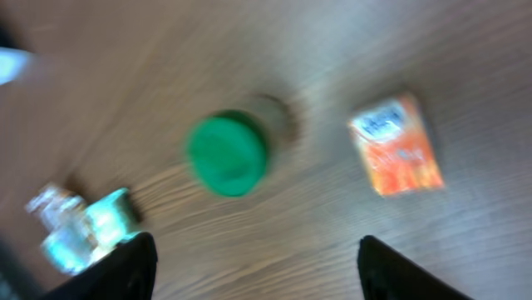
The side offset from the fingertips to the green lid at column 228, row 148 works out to 2.7 centimeters to the left.
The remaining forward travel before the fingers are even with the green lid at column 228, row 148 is 10.8 centimeters.
